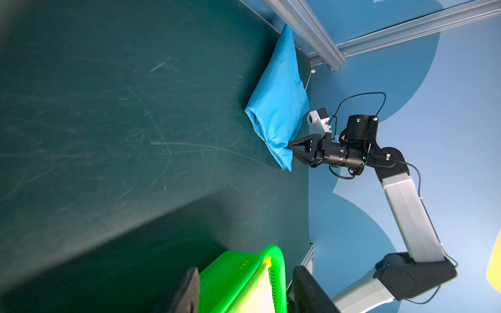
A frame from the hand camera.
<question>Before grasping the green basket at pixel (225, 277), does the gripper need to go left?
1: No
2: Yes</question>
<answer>2</answer>
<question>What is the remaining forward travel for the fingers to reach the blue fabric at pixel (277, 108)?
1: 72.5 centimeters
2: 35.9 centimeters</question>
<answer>2</answer>
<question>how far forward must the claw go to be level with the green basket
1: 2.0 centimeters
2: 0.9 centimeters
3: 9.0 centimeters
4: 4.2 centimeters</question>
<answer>3</answer>
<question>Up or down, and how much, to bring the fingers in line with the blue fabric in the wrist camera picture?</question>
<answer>Up: 0.8 centimeters</answer>
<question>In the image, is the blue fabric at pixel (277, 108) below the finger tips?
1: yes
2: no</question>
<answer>2</answer>
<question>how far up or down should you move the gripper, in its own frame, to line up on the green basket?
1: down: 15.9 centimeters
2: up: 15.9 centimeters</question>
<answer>1</answer>
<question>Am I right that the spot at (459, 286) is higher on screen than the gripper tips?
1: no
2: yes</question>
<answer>1</answer>
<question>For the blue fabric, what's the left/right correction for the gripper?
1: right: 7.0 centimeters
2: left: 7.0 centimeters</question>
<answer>1</answer>
